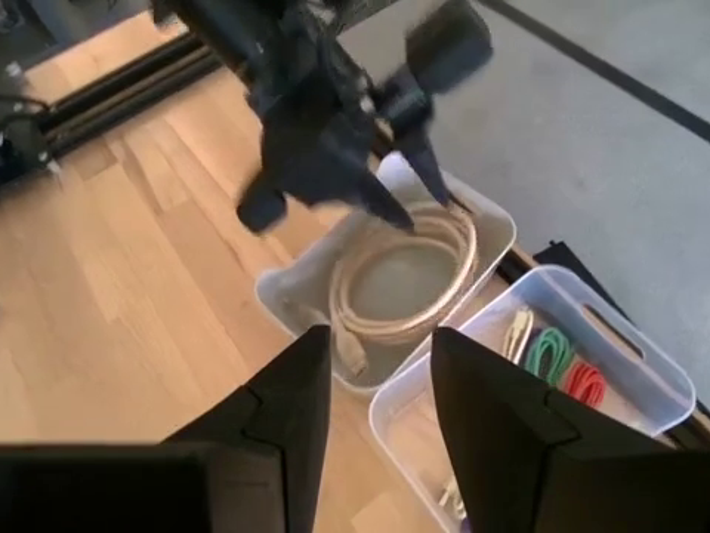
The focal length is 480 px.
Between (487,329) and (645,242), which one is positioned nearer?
(487,329)

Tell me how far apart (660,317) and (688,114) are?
2.493ft

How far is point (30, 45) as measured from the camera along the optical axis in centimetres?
168.7

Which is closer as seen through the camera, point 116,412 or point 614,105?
point 116,412

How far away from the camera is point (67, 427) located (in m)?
0.428

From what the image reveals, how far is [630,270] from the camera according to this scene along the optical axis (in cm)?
136.1

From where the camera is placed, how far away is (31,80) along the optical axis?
2.137 ft

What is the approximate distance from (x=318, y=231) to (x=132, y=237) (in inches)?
8.15

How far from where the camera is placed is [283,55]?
0.265 metres

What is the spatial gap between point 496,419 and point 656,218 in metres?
1.614

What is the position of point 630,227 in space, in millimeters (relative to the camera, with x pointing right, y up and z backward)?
(806, 115, -1422)

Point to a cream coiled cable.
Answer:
(406,277)

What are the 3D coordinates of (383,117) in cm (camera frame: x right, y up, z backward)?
(1.7, 8.9, -29.0)

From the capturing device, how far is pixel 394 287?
1.522 feet

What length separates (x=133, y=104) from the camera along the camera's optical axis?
23.65 inches

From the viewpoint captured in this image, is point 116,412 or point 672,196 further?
point 672,196

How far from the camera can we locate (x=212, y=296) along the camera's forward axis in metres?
0.479

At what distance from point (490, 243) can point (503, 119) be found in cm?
138.8
